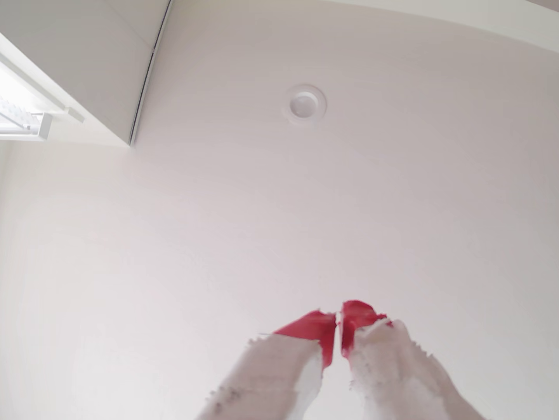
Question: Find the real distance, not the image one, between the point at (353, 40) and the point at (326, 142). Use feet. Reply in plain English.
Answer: My estimate is 1.3 ft.

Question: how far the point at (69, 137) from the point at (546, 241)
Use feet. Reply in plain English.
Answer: ~5.6 ft

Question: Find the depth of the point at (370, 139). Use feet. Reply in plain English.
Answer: Its depth is about 4.9 ft.

